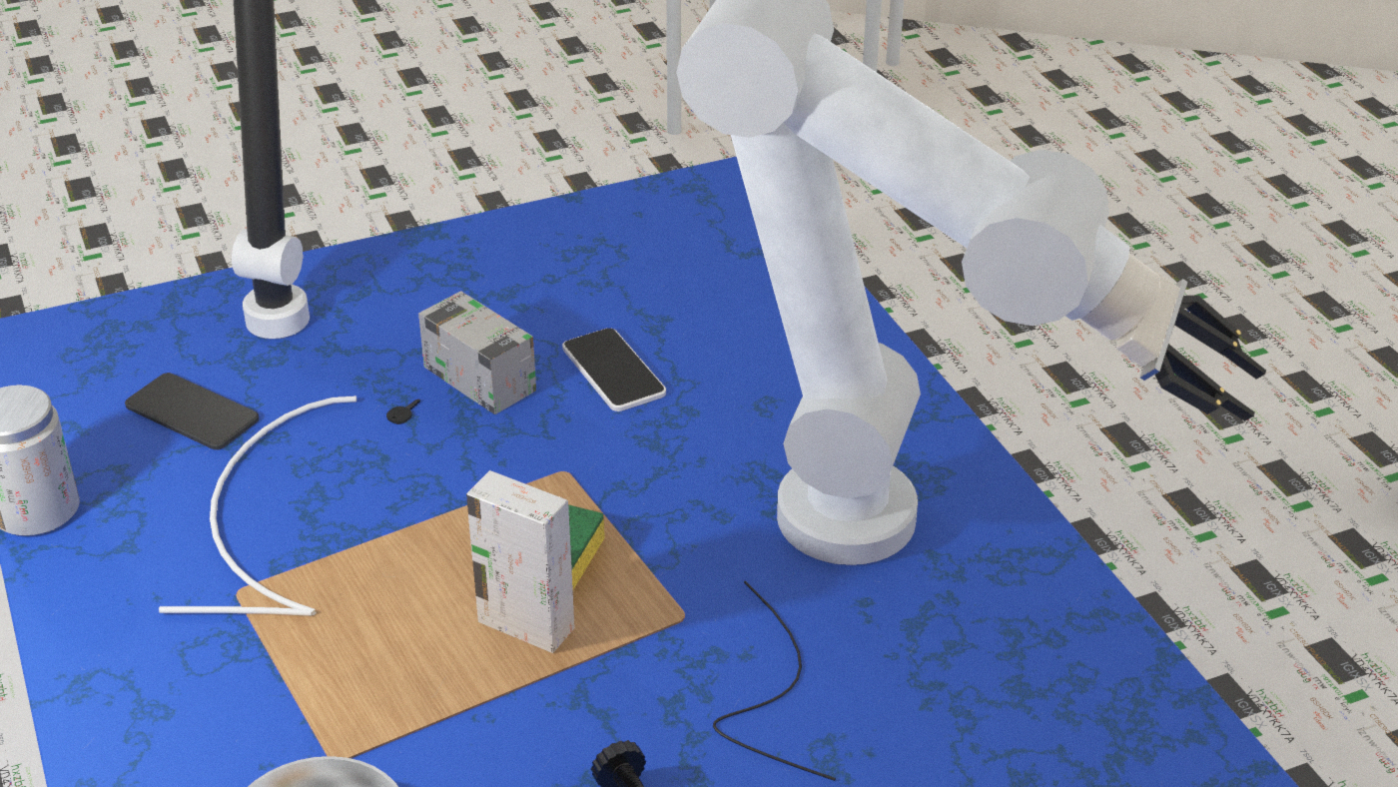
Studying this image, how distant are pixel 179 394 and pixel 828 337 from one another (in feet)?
2.551

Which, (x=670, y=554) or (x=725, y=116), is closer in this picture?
(x=725, y=116)

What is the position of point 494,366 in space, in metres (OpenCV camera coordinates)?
(-0.222, -0.030, 2.099)

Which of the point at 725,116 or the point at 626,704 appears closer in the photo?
the point at 725,116

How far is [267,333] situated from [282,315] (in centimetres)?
3.0

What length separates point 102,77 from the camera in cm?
398.8

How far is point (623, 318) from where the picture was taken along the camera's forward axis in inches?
89.89

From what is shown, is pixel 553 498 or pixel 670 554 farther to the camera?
pixel 670 554

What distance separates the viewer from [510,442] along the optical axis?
2099 millimetres

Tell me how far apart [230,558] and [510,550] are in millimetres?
333

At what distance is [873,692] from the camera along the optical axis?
1.810 m

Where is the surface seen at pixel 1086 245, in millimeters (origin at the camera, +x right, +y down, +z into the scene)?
(331, -127, 1647)

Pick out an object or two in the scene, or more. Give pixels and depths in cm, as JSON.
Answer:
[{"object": "phone", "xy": [614, 370], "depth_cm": 218.9}]

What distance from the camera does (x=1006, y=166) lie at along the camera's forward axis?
66.12 inches

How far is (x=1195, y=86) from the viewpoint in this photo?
3.976 meters

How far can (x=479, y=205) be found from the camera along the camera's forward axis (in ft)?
11.833

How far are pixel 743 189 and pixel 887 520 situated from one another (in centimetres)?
69.9

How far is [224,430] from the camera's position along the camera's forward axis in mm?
2100
